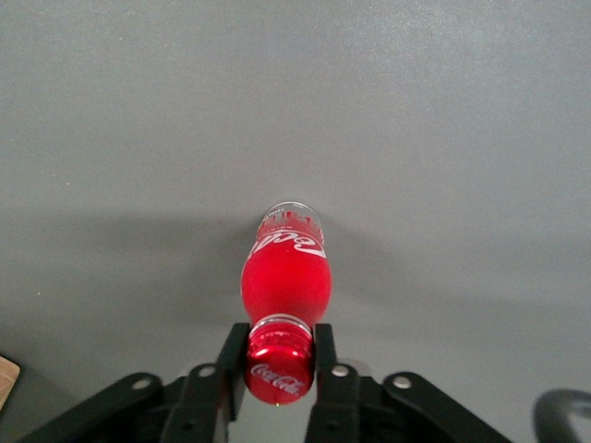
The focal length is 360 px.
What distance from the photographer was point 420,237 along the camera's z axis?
0.303 meters

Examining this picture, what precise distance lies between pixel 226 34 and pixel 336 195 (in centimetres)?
14.9

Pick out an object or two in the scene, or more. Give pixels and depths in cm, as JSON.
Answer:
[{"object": "bottle", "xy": [287, 287], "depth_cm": 15.9}]

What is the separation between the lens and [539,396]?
0.343m

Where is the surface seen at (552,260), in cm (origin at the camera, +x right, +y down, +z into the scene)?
(22.1, 3.4, 30.8)

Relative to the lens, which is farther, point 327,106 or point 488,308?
point 488,308

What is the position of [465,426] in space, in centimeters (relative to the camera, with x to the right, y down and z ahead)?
(3.9, 4.8, 8.2)

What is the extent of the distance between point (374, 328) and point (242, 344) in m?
0.219

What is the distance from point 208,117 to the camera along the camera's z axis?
280 millimetres

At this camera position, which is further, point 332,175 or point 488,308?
point 488,308

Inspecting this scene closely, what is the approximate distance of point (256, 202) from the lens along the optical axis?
297 millimetres

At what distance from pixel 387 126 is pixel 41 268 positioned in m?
0.322

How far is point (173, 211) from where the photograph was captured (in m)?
0.299

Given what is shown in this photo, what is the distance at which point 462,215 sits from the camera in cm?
29.8

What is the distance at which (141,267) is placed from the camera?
0.312 m

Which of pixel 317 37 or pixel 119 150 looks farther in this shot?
pixel 119 150

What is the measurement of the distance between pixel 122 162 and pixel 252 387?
234 mm

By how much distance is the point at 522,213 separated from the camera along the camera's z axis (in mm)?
298
